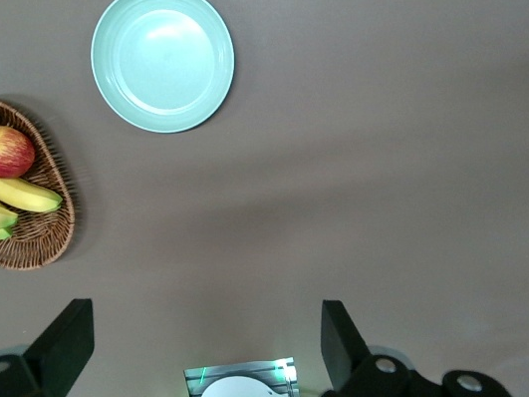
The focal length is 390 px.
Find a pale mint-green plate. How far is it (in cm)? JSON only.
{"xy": [162, 55], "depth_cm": 54.2}
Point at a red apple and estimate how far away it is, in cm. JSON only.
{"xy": [3, 153], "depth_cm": 52.6}
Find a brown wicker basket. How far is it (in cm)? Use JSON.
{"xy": [41, 237], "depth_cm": 62.2}
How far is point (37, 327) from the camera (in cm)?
67.9
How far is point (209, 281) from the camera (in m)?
0.634
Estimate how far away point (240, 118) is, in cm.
56.3
